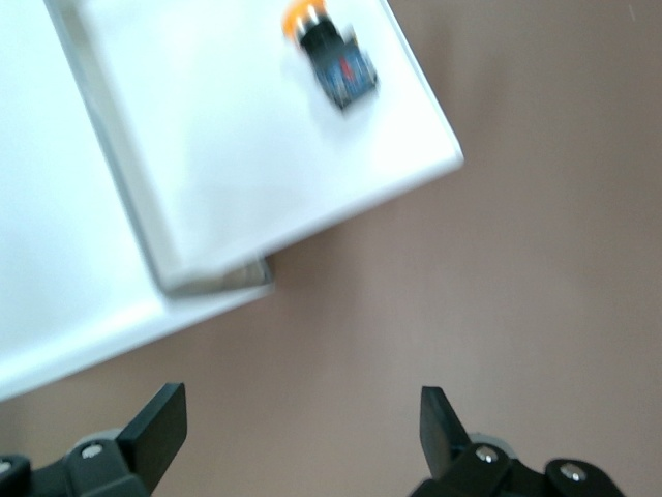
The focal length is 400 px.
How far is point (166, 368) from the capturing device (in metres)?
0.527

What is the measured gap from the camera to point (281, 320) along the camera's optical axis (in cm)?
51.2

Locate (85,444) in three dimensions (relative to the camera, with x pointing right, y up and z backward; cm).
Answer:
(-6.7, -5.2, -10.7)

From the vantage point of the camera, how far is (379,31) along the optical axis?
30.9 cm

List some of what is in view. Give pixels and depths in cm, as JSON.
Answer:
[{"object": "drawer", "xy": [238, 136], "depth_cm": 31.4}, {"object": "button", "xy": [301, 16], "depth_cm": 29.1}]

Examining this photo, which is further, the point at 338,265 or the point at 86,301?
the point at 338,265

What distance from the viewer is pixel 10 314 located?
30.4 centimetres

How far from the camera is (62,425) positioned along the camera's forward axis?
0.541 metres

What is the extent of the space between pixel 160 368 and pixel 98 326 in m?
0.261

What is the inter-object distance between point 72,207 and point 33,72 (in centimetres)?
10.9

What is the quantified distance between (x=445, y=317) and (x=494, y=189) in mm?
168

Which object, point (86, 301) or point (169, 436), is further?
point (86, 301)

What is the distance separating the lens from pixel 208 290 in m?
0.327

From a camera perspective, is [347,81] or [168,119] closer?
[347,81]

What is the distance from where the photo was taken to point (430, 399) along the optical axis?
13.5cm

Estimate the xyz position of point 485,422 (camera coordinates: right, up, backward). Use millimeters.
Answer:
(182, -207, -476)

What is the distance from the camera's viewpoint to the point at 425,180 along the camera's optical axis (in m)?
0.501

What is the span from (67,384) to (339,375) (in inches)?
14.80
